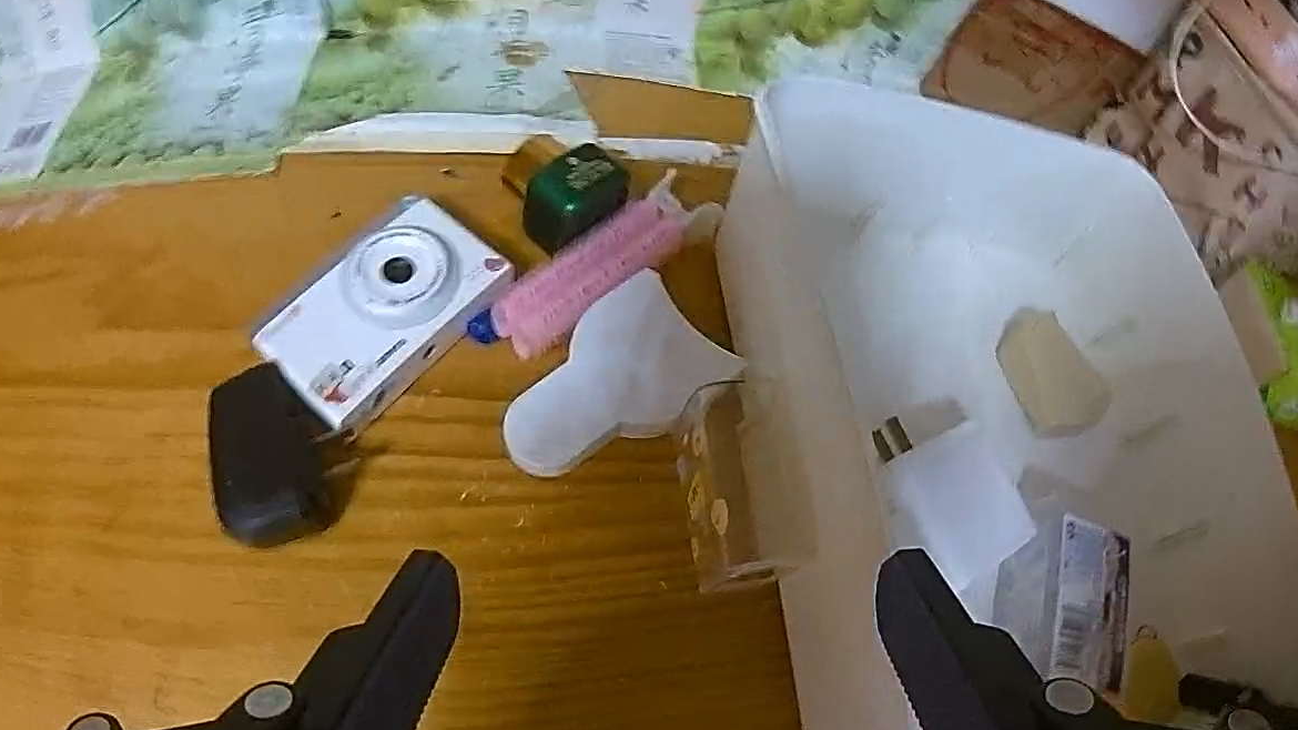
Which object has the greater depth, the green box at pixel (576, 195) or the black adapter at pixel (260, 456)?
The green box, it's more distant.

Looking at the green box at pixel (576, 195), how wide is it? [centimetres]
4.0 centimetres

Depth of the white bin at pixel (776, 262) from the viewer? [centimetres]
Depth: 21.8 centimetres.

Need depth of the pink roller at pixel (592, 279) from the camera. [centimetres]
Approximately 25.1 centimetres.

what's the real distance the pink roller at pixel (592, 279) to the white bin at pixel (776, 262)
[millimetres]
My estimate is 71 millimetres.

